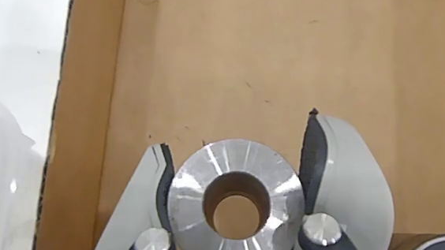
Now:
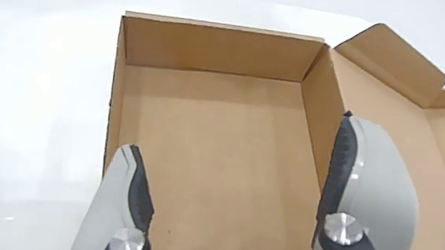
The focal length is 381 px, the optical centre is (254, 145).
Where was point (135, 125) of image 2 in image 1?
out of view
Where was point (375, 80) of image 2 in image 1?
out of view
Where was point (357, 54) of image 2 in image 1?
out of view
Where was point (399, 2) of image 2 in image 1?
out of view
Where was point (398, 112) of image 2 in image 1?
out of view
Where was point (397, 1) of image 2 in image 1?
out of view
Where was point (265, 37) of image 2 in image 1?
out of view
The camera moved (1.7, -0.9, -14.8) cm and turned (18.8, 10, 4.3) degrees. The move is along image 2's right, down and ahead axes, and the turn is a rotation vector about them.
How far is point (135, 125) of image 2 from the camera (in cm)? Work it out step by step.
In image 1: out of view, so can't triangulate
Estimated depth: about 37.4 cm
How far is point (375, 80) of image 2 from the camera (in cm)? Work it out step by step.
In image 1: out of view, so can't triangulate
Estimated depth: about 45.1 cm
